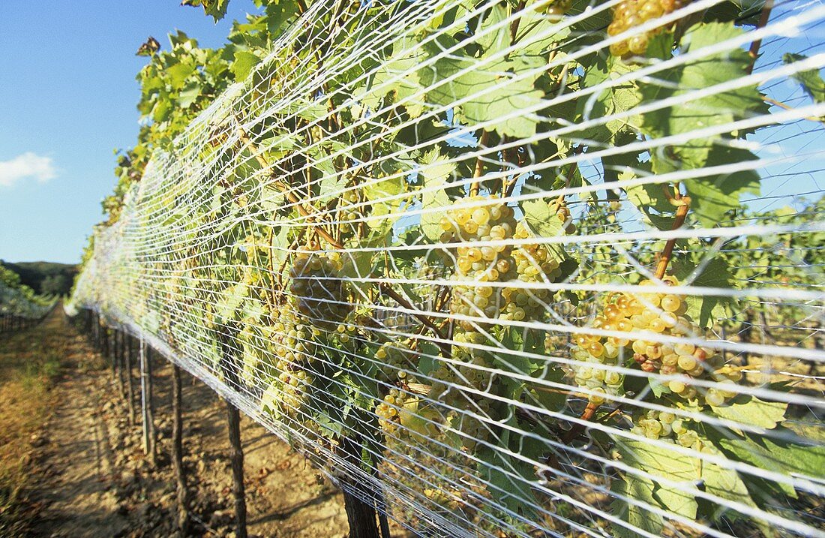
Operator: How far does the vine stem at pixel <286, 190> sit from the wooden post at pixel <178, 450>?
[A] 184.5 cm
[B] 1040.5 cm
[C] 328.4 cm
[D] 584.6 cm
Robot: A
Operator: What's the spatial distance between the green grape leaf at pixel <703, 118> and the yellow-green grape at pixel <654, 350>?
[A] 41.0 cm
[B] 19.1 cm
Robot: B
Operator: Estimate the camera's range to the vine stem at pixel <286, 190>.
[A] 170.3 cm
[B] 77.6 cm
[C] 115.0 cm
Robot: B
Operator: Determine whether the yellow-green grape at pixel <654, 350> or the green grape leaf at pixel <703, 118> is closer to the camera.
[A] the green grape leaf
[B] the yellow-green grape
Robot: A
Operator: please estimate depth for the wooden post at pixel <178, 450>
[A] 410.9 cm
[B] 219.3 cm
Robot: B
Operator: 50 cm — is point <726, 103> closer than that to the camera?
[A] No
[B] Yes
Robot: B
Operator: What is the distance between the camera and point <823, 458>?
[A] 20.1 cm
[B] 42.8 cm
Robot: B
